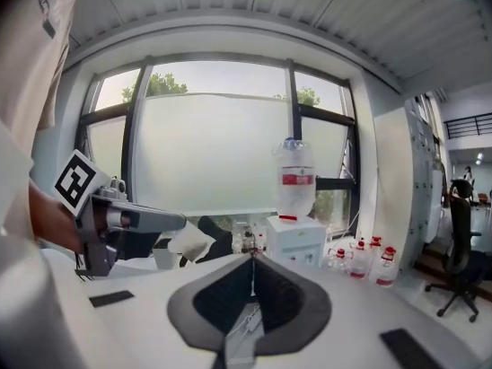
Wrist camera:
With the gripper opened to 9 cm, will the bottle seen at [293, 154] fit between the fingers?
No
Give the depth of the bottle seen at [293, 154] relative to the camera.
About 690 mm
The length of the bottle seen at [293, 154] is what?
About 452 mm
